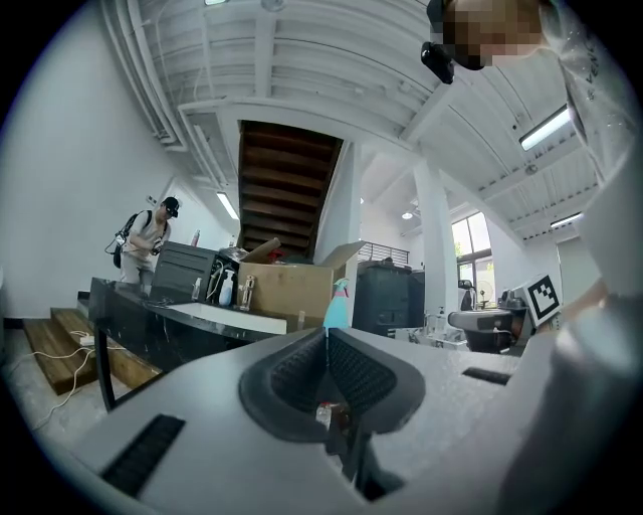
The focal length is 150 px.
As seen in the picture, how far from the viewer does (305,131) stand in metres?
1.63

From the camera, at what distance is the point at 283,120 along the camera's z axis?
4.233 feet

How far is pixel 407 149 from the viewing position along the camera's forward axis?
4.760 ft

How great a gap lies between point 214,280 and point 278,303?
1.790 feet

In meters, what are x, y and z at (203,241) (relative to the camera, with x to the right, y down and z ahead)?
(-2.805, -0.304, 2.986)

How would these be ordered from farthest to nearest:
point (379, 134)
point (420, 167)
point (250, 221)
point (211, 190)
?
point (211, 190) → point (250, 221) → point (420, 167) → point (379, 134)

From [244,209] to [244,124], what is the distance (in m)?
1.23

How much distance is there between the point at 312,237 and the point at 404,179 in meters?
1.99

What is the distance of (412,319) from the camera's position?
1314mm

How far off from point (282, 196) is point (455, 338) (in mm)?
2469

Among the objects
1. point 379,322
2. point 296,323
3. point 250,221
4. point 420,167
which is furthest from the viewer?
point 250,221

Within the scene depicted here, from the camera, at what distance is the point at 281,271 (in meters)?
0.79

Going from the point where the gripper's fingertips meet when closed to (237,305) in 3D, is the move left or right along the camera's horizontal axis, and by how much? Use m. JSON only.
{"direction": "left", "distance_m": 0.450}

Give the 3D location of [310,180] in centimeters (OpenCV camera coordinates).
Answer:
(-18.5, -104.8, 200.6)

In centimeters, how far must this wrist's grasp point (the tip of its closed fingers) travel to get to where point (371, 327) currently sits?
123.4

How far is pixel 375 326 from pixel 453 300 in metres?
0.75

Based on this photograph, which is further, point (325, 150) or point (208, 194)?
point (208, 194)

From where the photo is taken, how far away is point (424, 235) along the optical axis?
1.42 metres

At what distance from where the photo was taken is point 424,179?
58.46 inches

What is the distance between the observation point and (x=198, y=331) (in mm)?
265

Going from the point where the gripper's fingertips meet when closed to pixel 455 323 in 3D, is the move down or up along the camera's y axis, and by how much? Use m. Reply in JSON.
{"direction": "down", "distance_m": 0.054}

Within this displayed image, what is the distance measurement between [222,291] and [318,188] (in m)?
1.82

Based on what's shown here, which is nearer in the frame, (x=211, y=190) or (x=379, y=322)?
(x=379, y=322)

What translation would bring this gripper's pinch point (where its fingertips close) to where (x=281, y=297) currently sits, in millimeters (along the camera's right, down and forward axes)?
(-234, 173, 668)

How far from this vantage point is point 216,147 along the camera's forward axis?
169.9 cm

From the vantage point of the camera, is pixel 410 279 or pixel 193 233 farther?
pixel 193 233

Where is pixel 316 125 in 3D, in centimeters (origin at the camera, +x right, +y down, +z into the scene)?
(-7.7, -139.5, 133.9)
